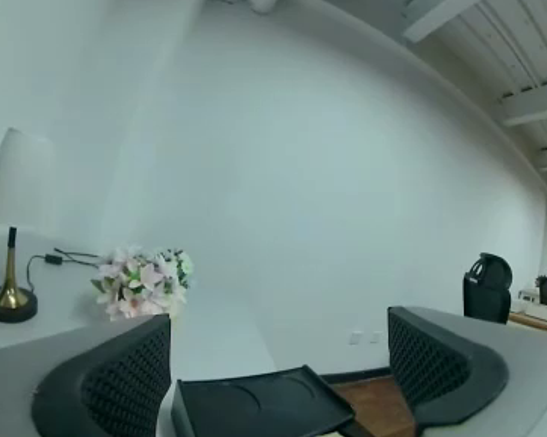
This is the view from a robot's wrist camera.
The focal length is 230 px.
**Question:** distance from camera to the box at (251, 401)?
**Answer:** 11.7 inches

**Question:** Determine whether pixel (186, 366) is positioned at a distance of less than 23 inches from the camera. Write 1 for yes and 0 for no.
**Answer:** 1

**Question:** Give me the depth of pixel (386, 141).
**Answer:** 53.1 inches

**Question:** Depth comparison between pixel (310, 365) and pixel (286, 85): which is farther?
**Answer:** Pixel (310, 365)

